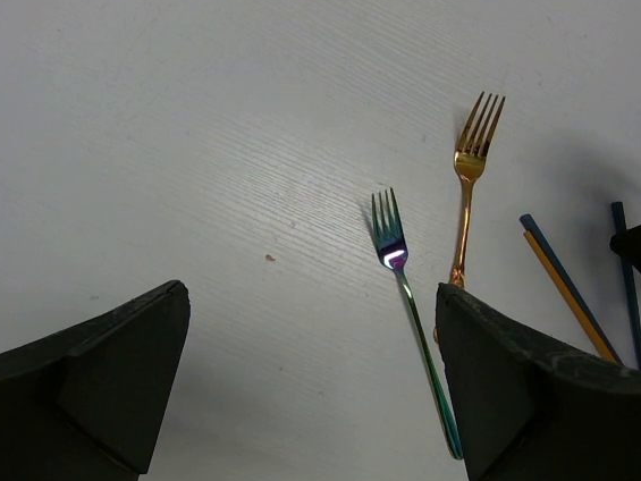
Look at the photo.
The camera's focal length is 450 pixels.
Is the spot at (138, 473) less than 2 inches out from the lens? no
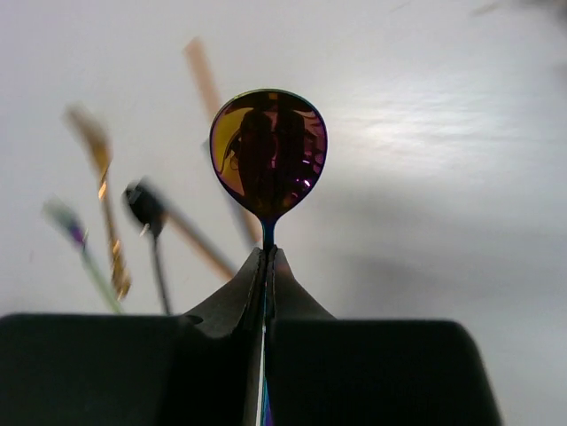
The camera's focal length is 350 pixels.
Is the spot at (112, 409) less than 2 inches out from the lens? yes
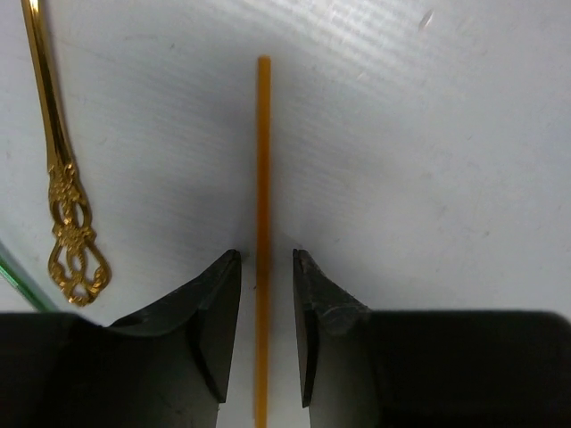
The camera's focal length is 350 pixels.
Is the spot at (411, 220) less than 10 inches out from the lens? yes
